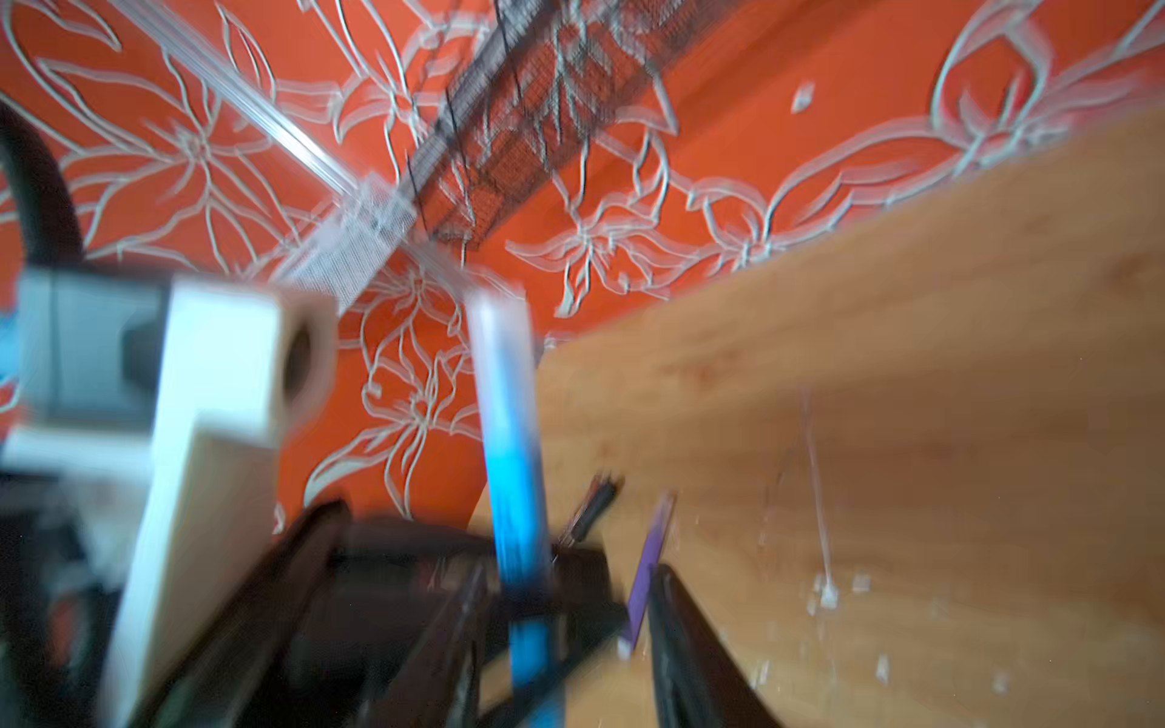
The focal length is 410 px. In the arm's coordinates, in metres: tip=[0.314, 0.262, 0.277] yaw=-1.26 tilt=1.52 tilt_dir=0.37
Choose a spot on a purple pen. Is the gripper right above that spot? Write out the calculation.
Purple pen: pixel (653, 547)
Where the gripper would land: below the image
Offset right in the image ≈ -0.129 m
Offset up in the image ≈ 0.187 m
Image right, in the arm's axes = (cos(yaw), sin(yaw)) = (cos(-1.26), sin(-1.26)) = (0.306, -0.952)
Image up, in the arm's axes = (-sin(yaw), cos(yaw)) = (0.952, 0.306)
Move = offset right × image right + offset up × image up = -0.129 × (0.306, -0.952) + 0.187 × (0.952, 0.306) = (0.139, 0.180) m
Goal = tip + move = (0.314, 0.262) + (0.139, 0.180) = (0.453, 0.442) m
Distance to move = √(0.139² + 0.180²) = 0.227 m
Lined up (within 0.02 m)? 0.227 ≥ 0.02, so no
